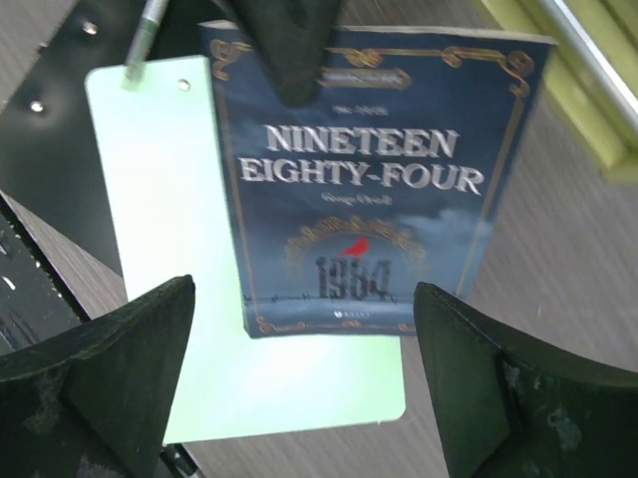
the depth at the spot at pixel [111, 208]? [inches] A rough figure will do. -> about 13 inches
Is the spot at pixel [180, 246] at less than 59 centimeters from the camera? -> yep
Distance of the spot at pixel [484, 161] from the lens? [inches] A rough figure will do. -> about 8 inches
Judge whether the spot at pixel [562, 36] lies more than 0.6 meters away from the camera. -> nope
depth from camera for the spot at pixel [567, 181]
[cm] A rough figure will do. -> about 35 centimeters
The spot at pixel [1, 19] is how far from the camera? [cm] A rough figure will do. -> about 33 centimeters
